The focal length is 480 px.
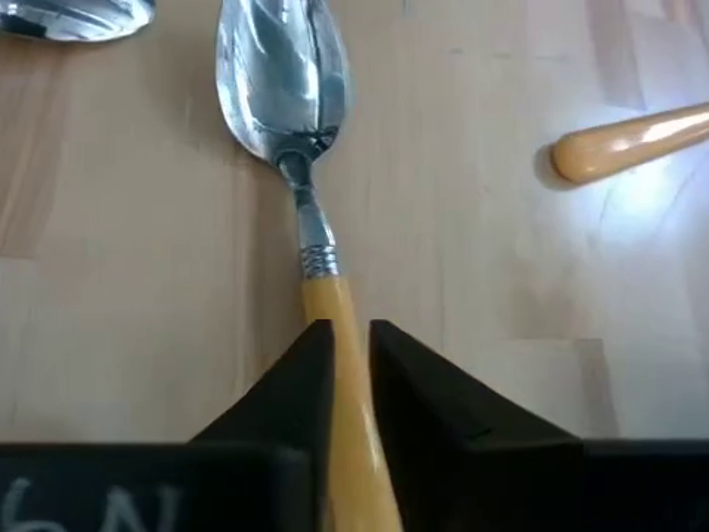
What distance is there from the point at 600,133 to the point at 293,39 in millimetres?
125

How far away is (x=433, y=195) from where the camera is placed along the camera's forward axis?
16.3 centimetres

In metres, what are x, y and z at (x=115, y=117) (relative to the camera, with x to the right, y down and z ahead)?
(-0.069, -0.043, 0.133)

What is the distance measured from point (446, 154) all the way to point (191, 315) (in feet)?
0.33

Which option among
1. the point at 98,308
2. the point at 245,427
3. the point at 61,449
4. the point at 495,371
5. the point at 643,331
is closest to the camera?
the point at 61,449

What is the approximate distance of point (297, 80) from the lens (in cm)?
13.6

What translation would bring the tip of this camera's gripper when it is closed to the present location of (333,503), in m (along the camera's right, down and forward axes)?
(-0.007, 0.041, 0.009)

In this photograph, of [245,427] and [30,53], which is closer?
[245,427]

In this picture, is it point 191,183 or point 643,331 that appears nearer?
point 191,183

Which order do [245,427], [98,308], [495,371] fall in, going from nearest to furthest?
[245,427] < [98,308] < [495,371]

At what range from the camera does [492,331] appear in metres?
0.16

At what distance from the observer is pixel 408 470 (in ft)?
0.27

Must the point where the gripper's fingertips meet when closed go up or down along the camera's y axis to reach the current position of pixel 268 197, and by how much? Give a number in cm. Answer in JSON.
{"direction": "up", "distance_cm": 3.8}

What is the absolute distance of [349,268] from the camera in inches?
5.76

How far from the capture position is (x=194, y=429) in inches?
4.73

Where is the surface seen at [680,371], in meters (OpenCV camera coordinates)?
(0.116, 0.038, 0.181)

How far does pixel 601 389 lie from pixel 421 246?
0.08 metres

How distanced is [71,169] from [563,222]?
163 mm

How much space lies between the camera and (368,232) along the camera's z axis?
0.497ft

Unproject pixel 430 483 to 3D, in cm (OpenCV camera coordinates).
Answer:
(1.1, 3.3, 7.3)

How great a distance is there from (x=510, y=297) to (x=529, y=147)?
6.0 cm

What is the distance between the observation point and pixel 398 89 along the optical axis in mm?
170

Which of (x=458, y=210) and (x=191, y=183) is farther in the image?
(x=458, y=210)

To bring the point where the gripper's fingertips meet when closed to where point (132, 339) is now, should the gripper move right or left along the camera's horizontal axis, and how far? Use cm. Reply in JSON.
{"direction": "left", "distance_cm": 5.9}

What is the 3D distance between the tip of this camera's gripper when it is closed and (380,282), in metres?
0.04

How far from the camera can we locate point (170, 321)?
125 mm

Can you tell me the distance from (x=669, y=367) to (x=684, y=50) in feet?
0.49
